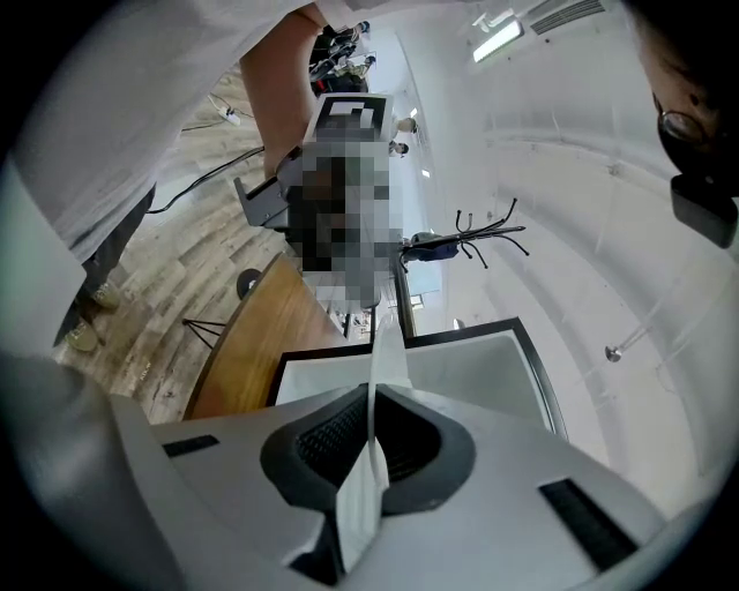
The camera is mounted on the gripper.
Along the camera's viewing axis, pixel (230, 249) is 99.4 centimeters out.
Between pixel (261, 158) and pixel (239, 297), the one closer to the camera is pixel (239, 297).
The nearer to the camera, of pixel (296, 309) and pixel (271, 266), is pixel (271, 266).
